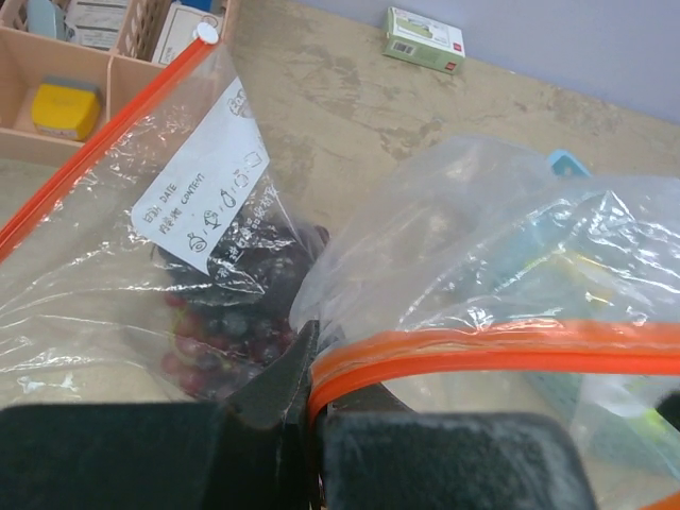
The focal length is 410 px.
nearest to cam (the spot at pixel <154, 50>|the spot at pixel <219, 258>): The spot at pixel <219, 258>.
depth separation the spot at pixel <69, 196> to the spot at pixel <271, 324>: 0.07 metres.
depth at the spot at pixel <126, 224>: 0.24 metres.
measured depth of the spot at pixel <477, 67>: 0.62 metres.
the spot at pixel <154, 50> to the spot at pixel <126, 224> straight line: 0.27 metres.
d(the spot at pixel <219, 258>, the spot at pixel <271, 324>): 0.06 metres.
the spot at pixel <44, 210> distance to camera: 0.21 metres.
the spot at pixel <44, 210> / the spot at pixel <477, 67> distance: 0.60 metres.
